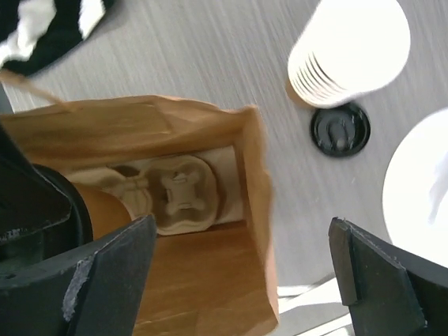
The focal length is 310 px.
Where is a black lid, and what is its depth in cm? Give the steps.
Pixel: (340, 128)
Edges: (311, 137), (369, 125)
Apparent size = √((369 - 311)² + (137 - 125)²) = 59 px
Real size ≈ 8.7 cm
Distance from the camera = focal length × real size / apparent size = 310 × 8.7 / 59 = 45.7 cm
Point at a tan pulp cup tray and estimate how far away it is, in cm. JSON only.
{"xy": [174, 189], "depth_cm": 45.1}
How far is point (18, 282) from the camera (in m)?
0.070
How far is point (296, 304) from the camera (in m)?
0.483
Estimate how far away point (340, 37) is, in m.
0.268
